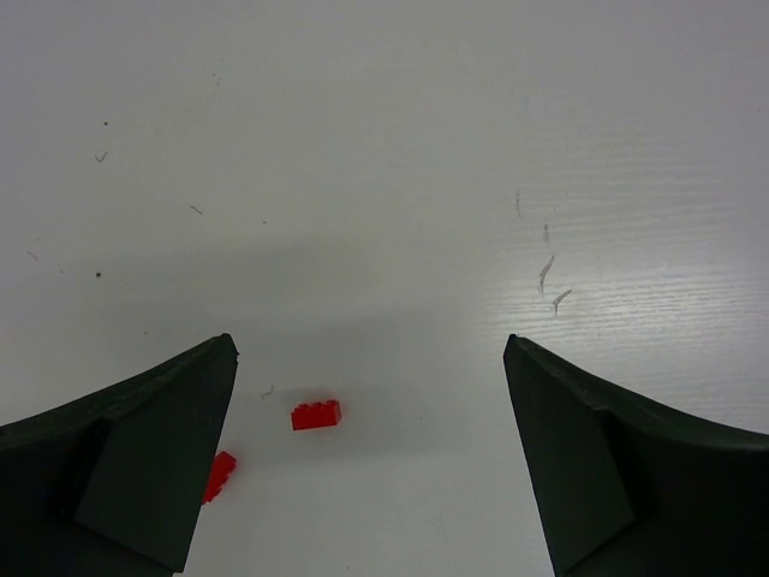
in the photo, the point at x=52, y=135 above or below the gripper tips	Above
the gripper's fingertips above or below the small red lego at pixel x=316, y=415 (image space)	Above
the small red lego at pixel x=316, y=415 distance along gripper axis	2.8 cm
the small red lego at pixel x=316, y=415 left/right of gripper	Left
